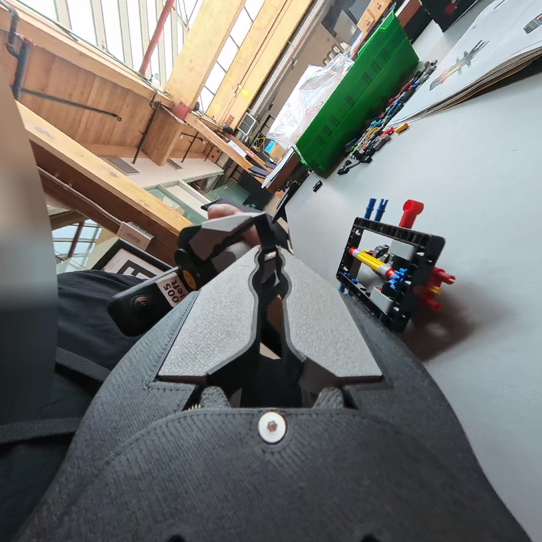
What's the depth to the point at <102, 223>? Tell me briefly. 91.1cm or so.
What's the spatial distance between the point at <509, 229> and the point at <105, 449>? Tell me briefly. They're about 19.1cm apart.
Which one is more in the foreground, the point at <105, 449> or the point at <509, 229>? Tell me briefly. I'd say the point at <105, 449>.
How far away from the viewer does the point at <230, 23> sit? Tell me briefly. About 391.0cm from the camera.
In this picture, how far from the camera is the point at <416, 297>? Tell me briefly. The depth is 11.8cm.
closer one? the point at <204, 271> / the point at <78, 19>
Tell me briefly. the point at <204, 271>
